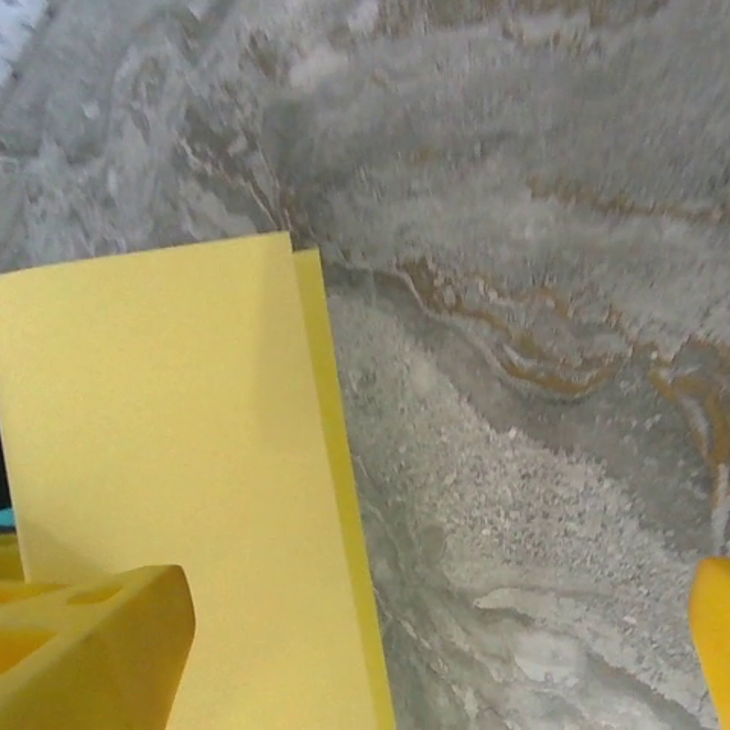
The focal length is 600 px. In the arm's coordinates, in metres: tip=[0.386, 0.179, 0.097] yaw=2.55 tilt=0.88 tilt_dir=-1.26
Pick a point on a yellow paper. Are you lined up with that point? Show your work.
Yellow paper: pixel (157, 391)
Where the gripper would land if lowered straight down: (650, 515)
Offset right in the picture ≈ -0.101 m
Offset up in the picture ≈ 0.033 m
Picture right, in the arm's axes = (cos(yaw), sin(yaw)) = (cos(2.55), sin(2.55)) = (-0.830, 0.558)
Picture up, in the arm's axes = (-sin(yaw), cos(yaw)) = (-0.558, -0.830)
Move = offset right × picture right + offset up × picture up = -0.101 × (-0.830, 0.558) + 0.033 × (-0.558, -0.830) = (0.065, -0.084) m
New position = tip + move = (0.386, 0.179) + (0.065, -0.084) = (0.451, 0.095) m
Length of the move = √(0.065² + (-0.084)²) = 0.106 m
Lined up (within 0.02 m)? 0.106 ≥ 0.02, so no
